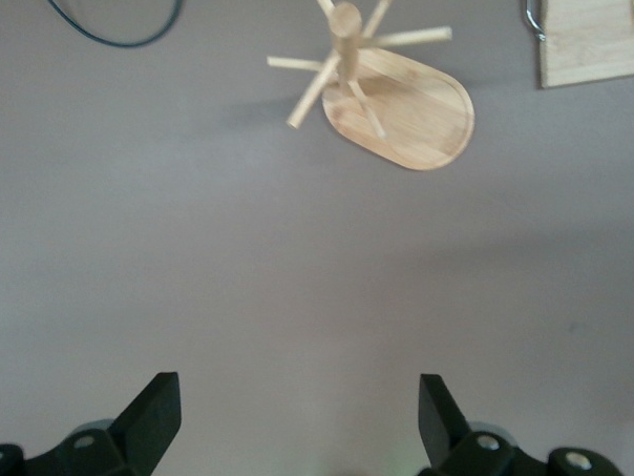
Operator: If you measured from the camera, would point 561,89 or point 138,347 be closer?
Robot: Point 561,89.
Operator: So how far away from us is point 211,180 in this picture? [cm]
Robot: Approx. 62.8 cm.
Operator: How far is point 180,235 located from point 470,158? [cm]
Robot: Approx. 45.9 cm.
Operator: Would you say point 23,373 is behind point 470,158, depth-wise, from the camera's view? Answer yes or no.
Robot: Yes.
